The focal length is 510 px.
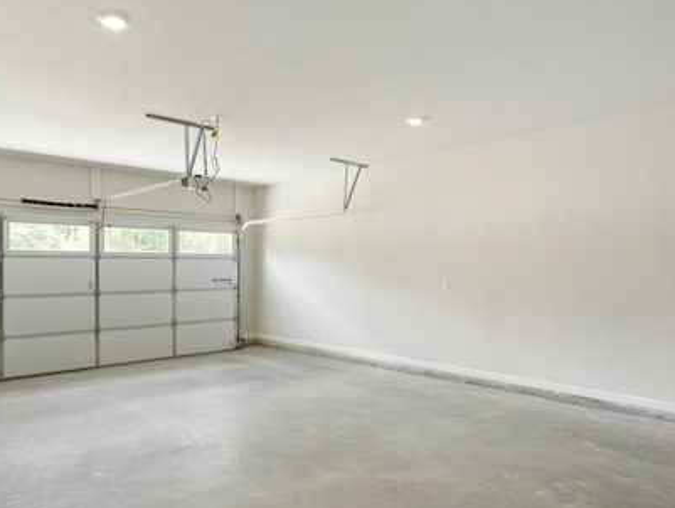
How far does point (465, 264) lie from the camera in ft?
19.7

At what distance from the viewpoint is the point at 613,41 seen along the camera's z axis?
3280mm

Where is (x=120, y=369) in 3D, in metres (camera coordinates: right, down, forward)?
(-2.91, 1.54, 6.64)

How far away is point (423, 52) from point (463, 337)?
357cm

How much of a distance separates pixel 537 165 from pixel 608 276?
1305 millimetres

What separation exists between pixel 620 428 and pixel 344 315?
12.5 ft

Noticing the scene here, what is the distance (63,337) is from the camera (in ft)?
21.1

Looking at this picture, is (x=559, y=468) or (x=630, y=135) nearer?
(x=559, y=468)

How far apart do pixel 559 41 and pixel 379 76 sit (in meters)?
1.17

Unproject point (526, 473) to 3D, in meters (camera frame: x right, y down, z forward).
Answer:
(1.20, 1.41, 3.36)

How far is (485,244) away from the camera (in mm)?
5842

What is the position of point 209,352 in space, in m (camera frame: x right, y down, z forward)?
(-2.04, 1.56, 7.97)

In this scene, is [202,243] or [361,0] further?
[202,243]

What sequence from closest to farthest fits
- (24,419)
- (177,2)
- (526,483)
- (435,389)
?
(177,2) → (526,483) → (24,419) → (435,389)

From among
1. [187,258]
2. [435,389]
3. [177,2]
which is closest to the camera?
[177,2]

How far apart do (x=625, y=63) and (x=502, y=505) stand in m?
2.97

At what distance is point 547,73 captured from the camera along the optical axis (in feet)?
12.4

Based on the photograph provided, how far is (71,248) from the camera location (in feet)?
21.6

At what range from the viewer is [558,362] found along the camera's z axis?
524cm

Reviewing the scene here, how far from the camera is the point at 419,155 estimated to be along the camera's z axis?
647 cm

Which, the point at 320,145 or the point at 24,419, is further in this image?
the point at 320,145

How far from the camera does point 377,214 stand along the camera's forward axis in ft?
22.9

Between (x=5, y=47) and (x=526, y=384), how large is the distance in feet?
17.6
